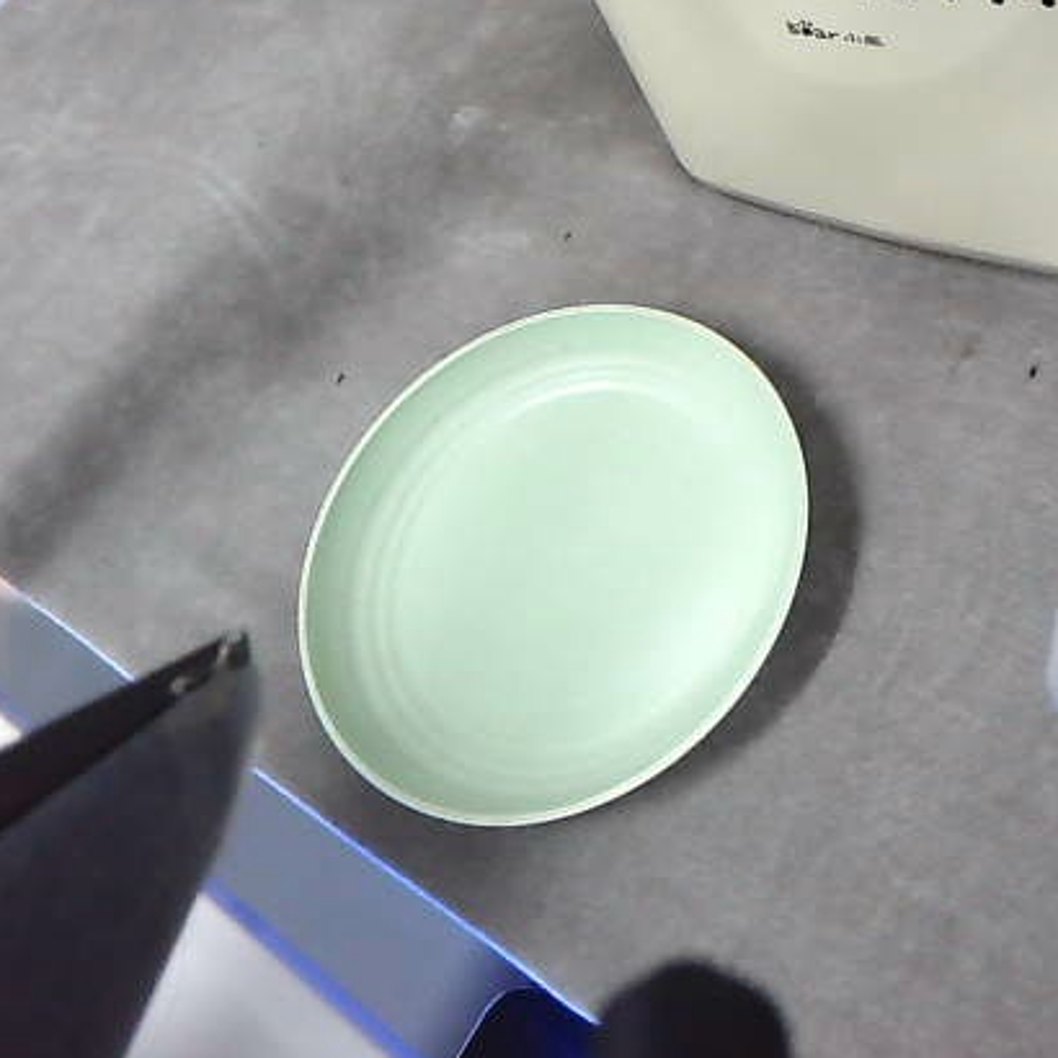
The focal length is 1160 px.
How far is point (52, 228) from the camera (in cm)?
65.8
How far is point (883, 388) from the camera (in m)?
0.42
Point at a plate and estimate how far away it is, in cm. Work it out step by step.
Pixel: (556, 558)
Opposite edges: (353, 763), (753, 364)
Size in the image = sqrt((753 - 353)**2 + (763 - 364)**2) = 565 px
True size ~ 19.7 cm
Distance = focal length * true size / size in the image = 1160 * 19.7 / 565 = 40.4 cm
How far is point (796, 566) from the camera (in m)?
0.37
